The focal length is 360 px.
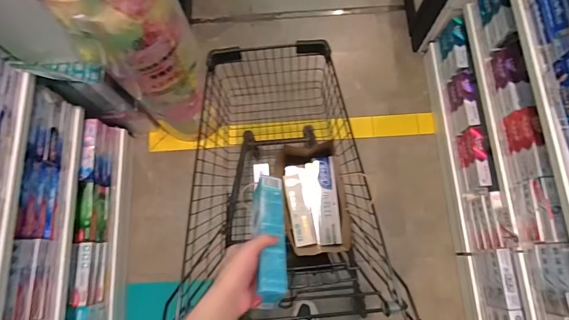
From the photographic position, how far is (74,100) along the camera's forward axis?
4.266 feet

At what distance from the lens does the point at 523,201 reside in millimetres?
1103

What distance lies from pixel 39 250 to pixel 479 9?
166.0 cm

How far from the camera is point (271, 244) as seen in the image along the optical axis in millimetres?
542

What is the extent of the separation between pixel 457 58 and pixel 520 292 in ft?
2.879

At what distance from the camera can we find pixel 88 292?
48.23 inches

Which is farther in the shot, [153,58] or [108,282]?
[108,282]

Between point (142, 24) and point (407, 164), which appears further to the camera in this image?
point (407, 164)

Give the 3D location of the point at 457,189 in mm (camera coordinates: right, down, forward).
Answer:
(688, 116, 1417)

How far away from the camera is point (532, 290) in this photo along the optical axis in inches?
41.82

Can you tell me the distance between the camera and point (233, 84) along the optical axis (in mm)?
1106

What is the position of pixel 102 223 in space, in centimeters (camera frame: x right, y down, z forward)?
(-68.5, 24.1, 134.5)

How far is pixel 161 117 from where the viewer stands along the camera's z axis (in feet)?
4.792

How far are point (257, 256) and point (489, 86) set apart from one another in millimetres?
1112

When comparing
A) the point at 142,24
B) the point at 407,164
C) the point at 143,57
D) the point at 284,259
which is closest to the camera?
the point at 284,259

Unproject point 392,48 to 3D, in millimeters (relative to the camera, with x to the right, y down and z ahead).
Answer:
(517, -534, 1726)

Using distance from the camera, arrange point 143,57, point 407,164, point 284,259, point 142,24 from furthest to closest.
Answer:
1. point 407,164
2. point 143,57
3. point 142,24
4. point 284,259

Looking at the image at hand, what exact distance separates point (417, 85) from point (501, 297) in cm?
96.4

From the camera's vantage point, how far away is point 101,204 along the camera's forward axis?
1354 mm

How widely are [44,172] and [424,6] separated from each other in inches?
61.45

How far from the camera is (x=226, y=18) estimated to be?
1.790m

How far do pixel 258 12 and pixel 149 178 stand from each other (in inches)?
37.71

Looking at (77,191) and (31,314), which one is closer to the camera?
(31,314)
